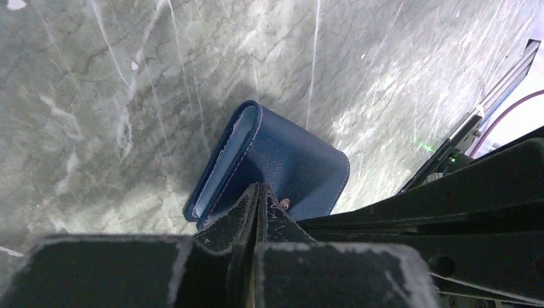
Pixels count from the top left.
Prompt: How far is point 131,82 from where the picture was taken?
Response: 10.9 cm

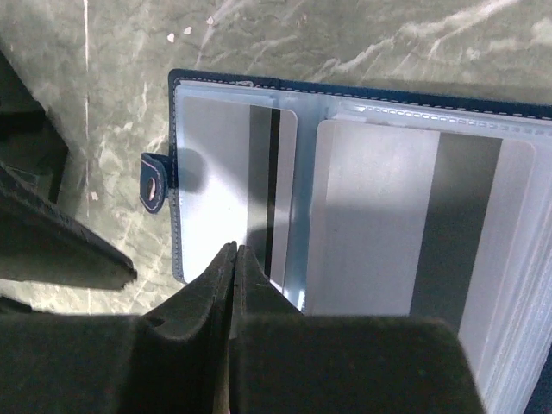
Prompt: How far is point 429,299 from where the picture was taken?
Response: 10.3 cm

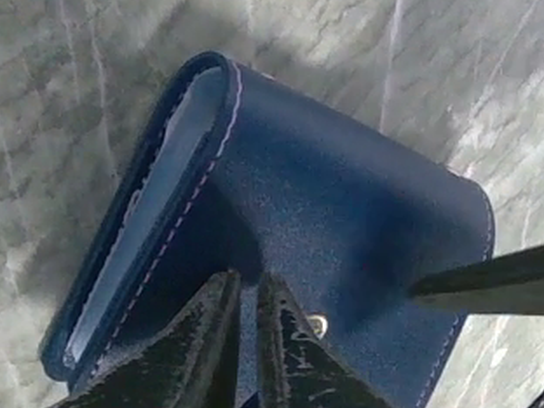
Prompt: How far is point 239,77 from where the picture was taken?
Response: 14.1 cm

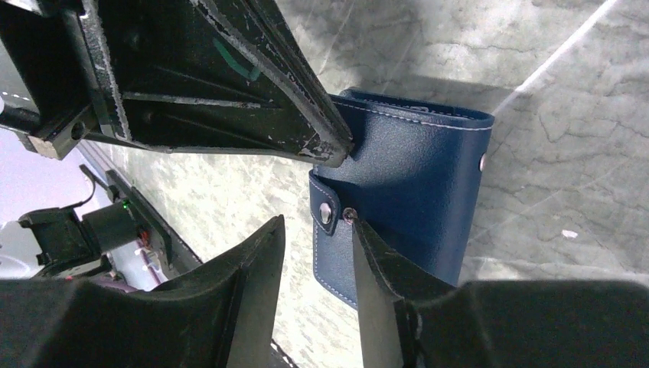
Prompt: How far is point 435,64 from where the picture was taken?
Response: 12.8 cm

